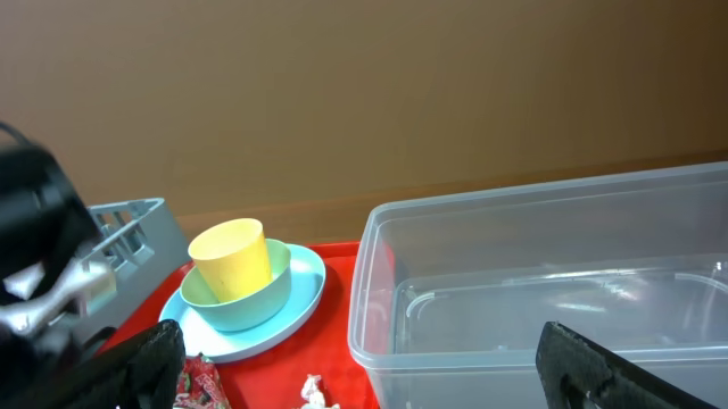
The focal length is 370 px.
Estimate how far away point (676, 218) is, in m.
0.317
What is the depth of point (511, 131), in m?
0.563
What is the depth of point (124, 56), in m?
0.586
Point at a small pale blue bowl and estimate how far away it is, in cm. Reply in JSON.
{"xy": [233, 316], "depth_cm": 35.1}
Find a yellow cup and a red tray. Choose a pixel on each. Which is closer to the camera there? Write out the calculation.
Yellow cup: at (229, 251), depth ≈ 35.1 cm
Red tray: at (264, 380), depth ≈ 31.6 cm
Comparison: 31.6 < 35.1
Answer: red tray
